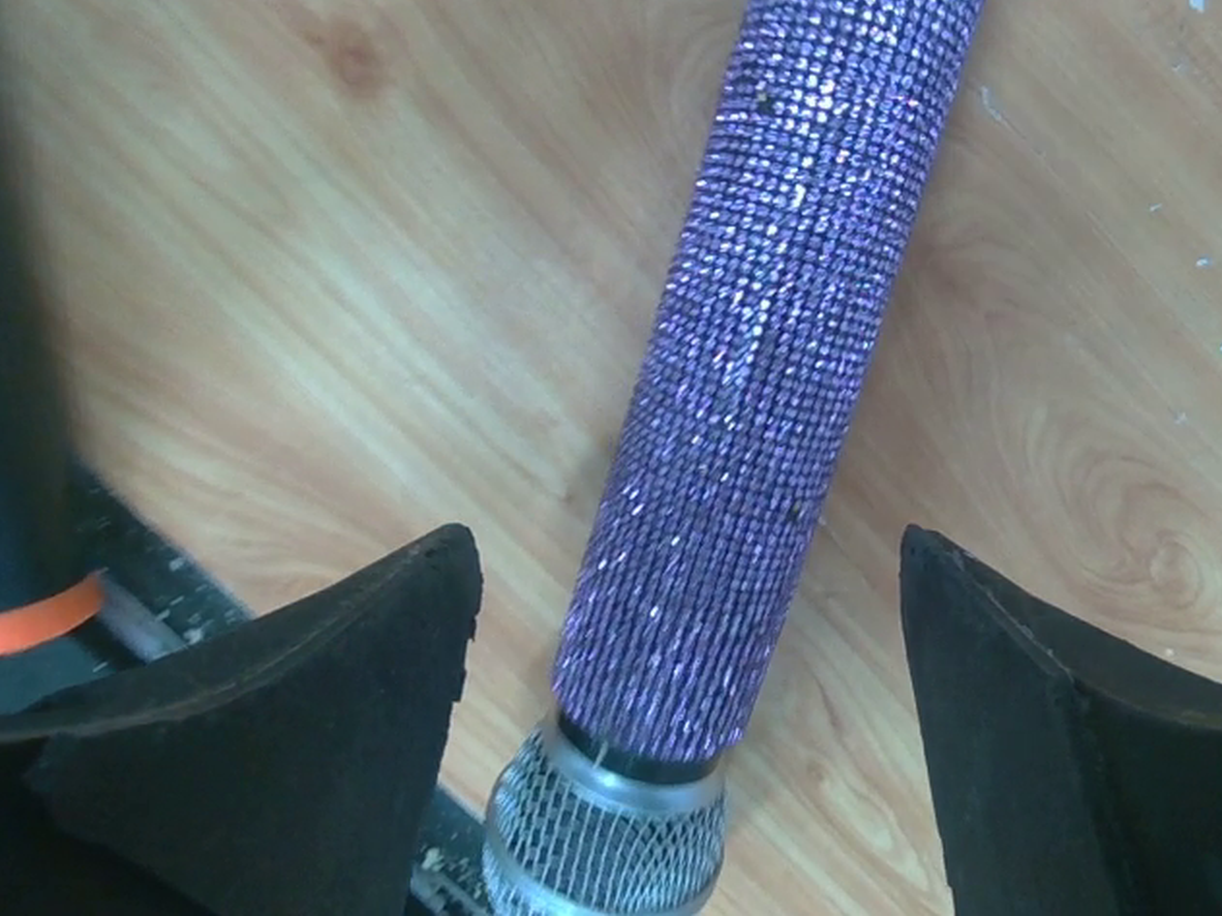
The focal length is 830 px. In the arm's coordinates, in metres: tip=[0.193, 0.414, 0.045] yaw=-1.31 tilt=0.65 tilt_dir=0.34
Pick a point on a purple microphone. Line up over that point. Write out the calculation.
Purple microphone: pixel (849, 55)
Going straight down, the gripper lands at: (678, 546)
Gap right in the image ~ 0.029 m
Gap up in the image ~ 0.080 m
Image right, in the arm's axes = (cos(yaw), sin(yaw)) = (cos(-1.31), sin(-1.31)) = (0.258, -0.966)
Image up, in the arm's axes = (-sin(yaw), cos(yaw)) = (0.966, 0.258)
Move = gap right * image right + gap up * image up = 0.029 * (0.258, -0.966) + 0.080 * (0.966, 0.258) = (0.085, -0.007) m
Target = tip + move = (0.193, 0.414) + (0.085, -0.007) = (0.278, 0.407) m
Length of the move = sqrt(0.085**2 + (-0.007)**2) = 0.085 m
Lined up before the move (within 0.02 m)? 0.085 >= 0.02, so no
